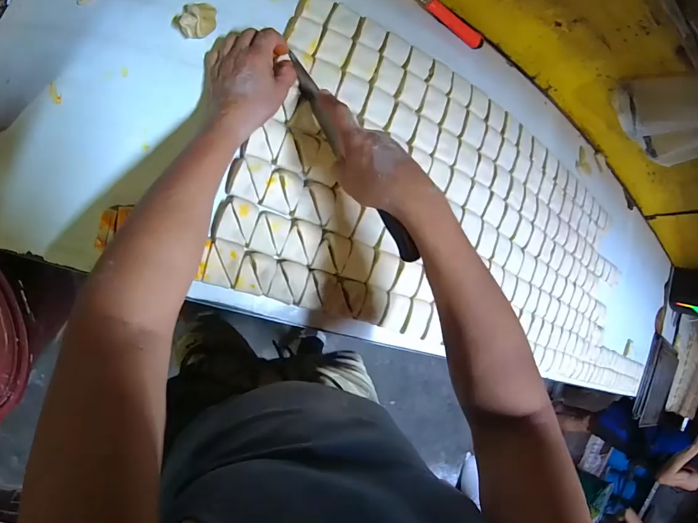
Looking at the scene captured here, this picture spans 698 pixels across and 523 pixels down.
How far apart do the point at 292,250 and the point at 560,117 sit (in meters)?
0.682

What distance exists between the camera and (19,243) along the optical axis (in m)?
0.314

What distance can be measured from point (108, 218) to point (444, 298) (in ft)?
1.164

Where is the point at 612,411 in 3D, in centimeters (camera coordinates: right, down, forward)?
(139.6, 70.3, 150.0)

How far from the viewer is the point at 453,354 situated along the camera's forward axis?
1.153 ft

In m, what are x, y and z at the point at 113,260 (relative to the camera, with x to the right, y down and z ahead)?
(-0.178, -0.004, 0.251)

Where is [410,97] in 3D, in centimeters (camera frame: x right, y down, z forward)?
(9.7, -24.1, 52.3)

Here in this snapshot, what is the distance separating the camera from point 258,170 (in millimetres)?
435

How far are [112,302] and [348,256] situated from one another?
31.5 centimetres

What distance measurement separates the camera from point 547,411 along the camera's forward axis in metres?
0.305

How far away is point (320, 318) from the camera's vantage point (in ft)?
1.649

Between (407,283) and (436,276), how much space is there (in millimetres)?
199

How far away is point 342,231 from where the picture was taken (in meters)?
0.490

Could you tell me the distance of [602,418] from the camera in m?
1.483

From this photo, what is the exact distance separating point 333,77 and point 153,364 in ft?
1.321

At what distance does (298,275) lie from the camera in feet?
1.539

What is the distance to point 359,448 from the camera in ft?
0.942
